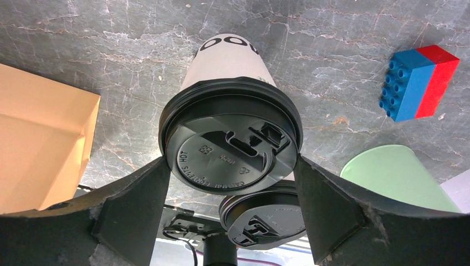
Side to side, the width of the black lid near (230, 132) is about 8 cm.
